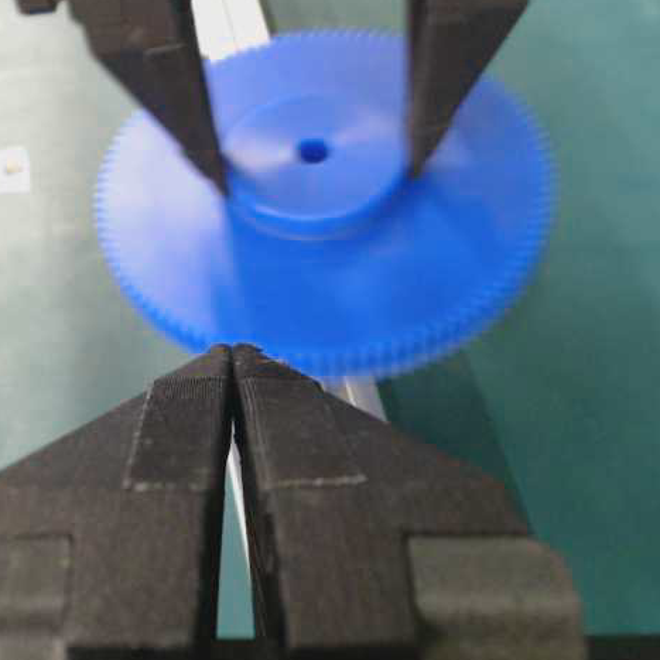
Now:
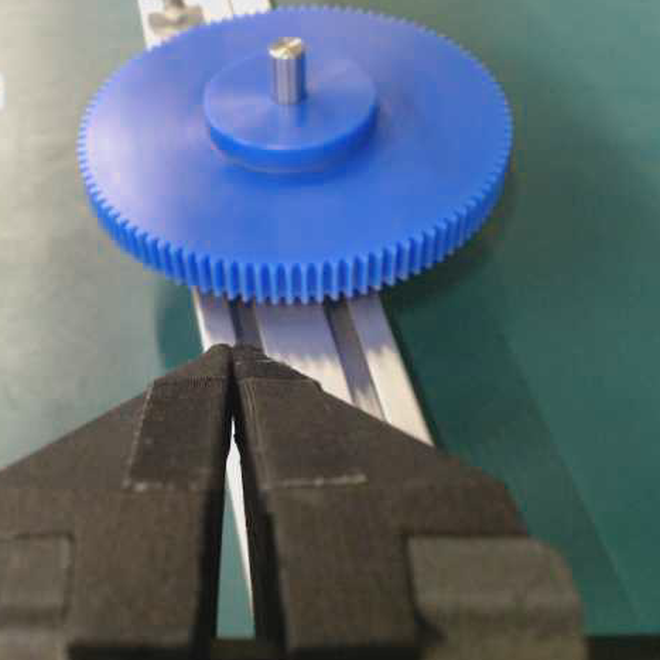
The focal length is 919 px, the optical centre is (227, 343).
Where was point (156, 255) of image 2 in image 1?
hidden
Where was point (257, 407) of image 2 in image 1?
on the gripper
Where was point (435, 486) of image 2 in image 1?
on the gripper
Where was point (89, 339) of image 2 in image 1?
hidden
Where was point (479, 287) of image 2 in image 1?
[488, 403]
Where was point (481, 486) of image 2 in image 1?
on the gripper
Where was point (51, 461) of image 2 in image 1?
on the gripper
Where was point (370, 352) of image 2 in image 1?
hidden
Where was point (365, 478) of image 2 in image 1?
on the gripper
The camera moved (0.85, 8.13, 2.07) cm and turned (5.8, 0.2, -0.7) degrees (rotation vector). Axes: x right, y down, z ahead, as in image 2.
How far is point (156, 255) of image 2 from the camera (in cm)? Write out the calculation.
Match in image 1: hidden, so can't triangulate
Depth by eye: about 29.6 cm
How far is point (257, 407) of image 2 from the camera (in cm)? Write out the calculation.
Match in image 1: it moves with the camera, so can't triangulate
Depth by eye: about 12.2 cm
